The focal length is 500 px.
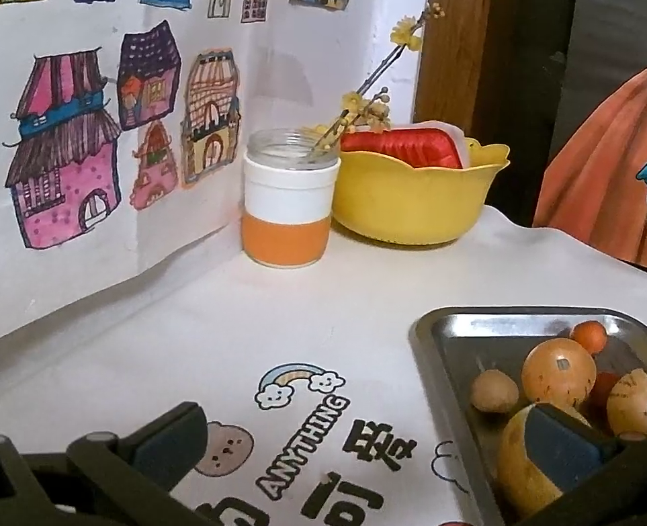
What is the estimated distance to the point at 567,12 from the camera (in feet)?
2.183

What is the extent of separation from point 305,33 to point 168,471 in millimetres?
460

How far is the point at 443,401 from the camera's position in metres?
0.284

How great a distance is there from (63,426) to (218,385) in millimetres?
100

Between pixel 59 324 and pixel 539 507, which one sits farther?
pixel 59 324

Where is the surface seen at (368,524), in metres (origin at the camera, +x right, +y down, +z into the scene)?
(0.019, 0.122, 0.209)

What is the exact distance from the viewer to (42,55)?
22.4 centimetres

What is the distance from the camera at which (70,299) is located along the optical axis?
11.32 inches

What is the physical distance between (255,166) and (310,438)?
0.759 ft

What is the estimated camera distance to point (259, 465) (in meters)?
0.239

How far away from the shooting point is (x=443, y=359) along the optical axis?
0.323 m

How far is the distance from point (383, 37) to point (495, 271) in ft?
1.141

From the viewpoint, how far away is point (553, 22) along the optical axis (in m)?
0.683

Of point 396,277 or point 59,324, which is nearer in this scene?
point 59,324

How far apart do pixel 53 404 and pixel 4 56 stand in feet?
0.645

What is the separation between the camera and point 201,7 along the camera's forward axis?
1.063 feet

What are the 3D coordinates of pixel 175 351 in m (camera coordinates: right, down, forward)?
(-0.100, 0.058, 0.320)

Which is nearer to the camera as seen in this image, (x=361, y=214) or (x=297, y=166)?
(x=297, y=166)

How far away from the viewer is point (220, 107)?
15.27 inches

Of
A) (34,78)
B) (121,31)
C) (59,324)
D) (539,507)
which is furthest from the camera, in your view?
(59,324)

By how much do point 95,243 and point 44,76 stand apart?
0.113 meters

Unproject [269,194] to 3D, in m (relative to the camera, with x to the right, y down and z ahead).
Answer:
(-0.045, -0.057, 0.410)

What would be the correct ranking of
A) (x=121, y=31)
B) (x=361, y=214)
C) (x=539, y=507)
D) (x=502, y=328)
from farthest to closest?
(x=361, y=214)
(x=502, y=328)
(x=121, y=31)
(x=539, y=507)
